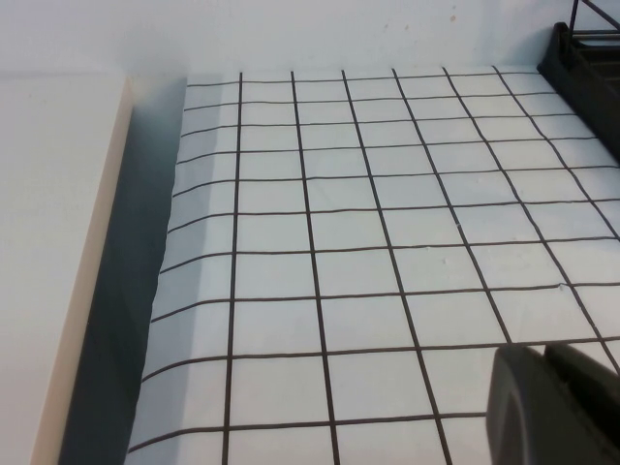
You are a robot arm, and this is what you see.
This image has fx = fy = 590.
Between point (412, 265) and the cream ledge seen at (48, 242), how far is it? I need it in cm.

Looks like 23.2 centimetres.

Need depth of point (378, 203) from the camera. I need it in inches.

Approximately 16.8 inches.

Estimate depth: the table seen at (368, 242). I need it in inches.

Around 15.4 inches.

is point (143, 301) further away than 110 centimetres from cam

No.

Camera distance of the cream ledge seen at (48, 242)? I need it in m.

It's roughly 0.380 metres from the lens.

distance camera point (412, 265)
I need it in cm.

It's 37.3 centimetres away.

